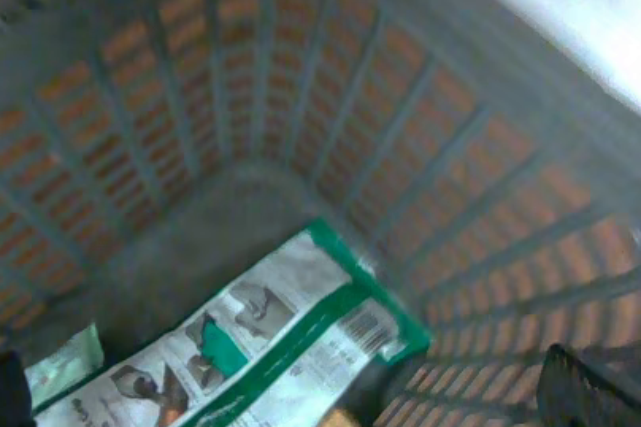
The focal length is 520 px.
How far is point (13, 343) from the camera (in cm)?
38.8
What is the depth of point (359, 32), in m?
0.264
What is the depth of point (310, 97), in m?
0.344
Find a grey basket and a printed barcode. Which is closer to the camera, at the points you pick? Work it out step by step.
Grey basket: at (265, 59), depth ≈ 32.7 cm
Printed barcode: at (368, 323), depth ≈ 38.7 cm
Compare the depths: 32.7 < 38.7
Answer: grey basket
